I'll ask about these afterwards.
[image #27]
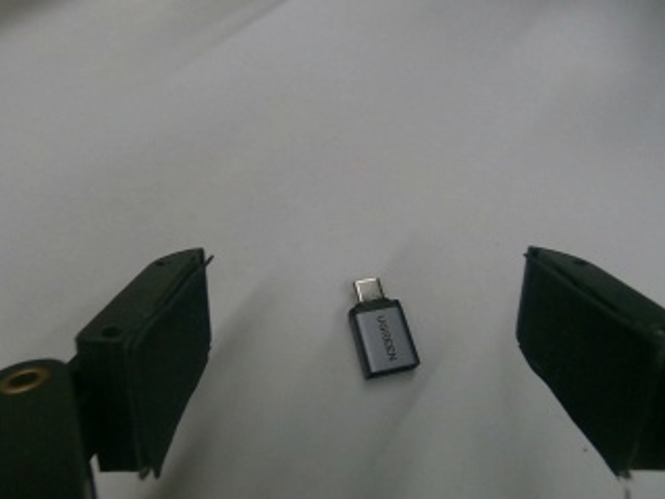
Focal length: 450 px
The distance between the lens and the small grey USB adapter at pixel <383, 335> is 11.9 cm.
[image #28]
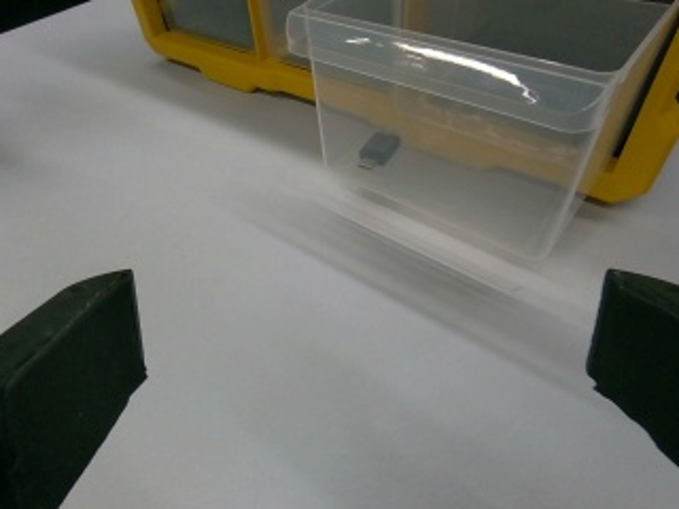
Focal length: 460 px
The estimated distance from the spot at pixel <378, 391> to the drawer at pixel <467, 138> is 10.0 cm.
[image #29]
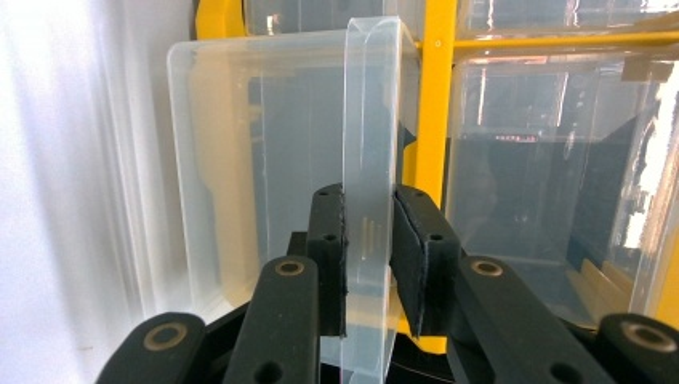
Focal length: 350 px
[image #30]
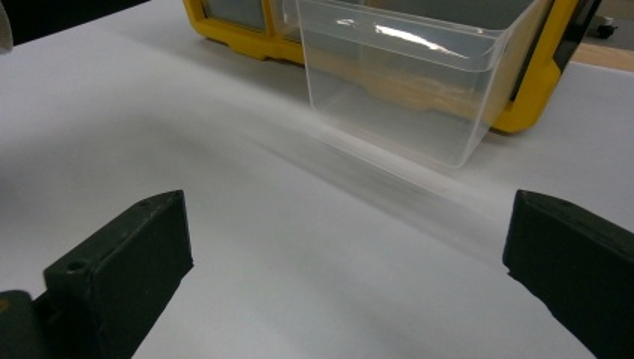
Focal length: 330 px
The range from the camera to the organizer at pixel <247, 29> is 35.8 cm.
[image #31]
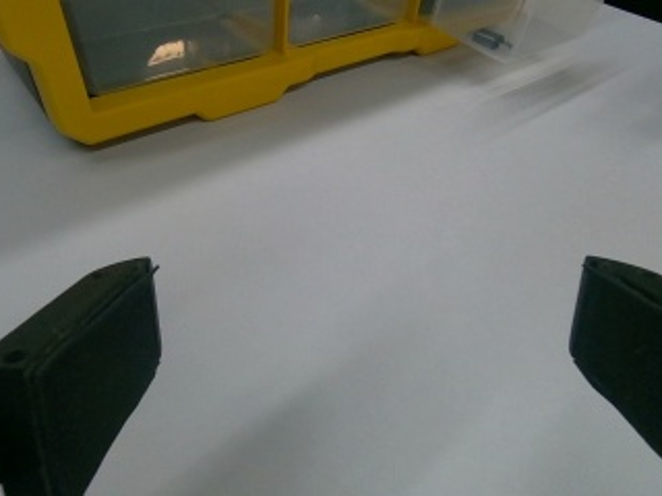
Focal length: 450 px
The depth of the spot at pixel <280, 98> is 28.7 cm.
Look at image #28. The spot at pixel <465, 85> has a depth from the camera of 14.5 cm.
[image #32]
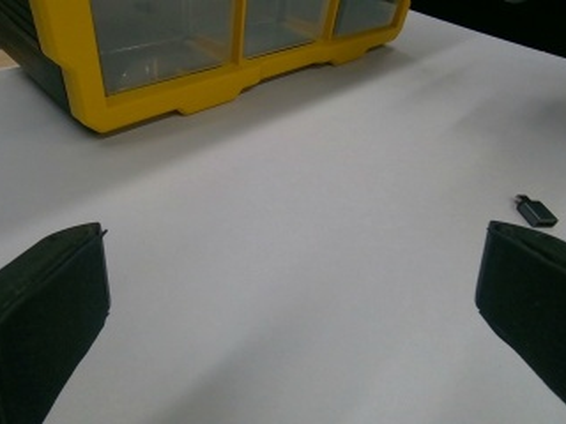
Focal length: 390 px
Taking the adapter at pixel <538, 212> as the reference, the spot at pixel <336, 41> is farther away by 13.7 cm.
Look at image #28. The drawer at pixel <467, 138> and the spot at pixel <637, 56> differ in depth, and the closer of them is the spot at pixel <637, 56>.
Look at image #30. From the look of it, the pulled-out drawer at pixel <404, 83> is 17.8 cm from the camera.
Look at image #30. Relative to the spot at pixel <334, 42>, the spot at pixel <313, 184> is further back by 3.2 cm.
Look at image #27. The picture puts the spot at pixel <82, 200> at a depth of 13.4 cm.
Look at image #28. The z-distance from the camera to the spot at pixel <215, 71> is 35.7 cm.
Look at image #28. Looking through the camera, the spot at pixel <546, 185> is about 16.7 cm away.
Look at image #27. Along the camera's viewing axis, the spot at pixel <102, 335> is 6.2 cm out.
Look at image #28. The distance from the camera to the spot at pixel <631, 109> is 20.1 cm.
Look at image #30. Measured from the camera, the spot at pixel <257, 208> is 20.9 cm away.
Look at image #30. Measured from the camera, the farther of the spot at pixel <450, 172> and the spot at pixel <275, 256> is the spot at pixel <450, 172>.
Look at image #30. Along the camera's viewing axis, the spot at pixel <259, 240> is 19.1 cm out.
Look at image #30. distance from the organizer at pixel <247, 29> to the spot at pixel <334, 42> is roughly 21.1 cm
